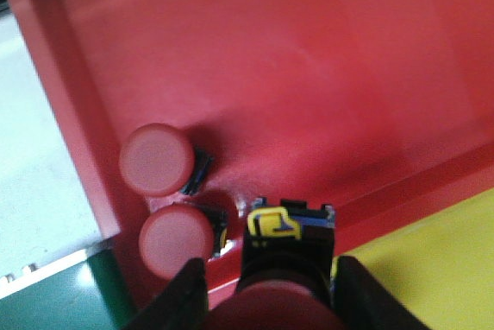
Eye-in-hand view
The red tray lies at roughly 0.300 m from the camera.
Seen from the camera, the red button located at (156, 158) lies at a depth of 0.223 m.
For the red button located at (156, 158), the width is 0.039 m.
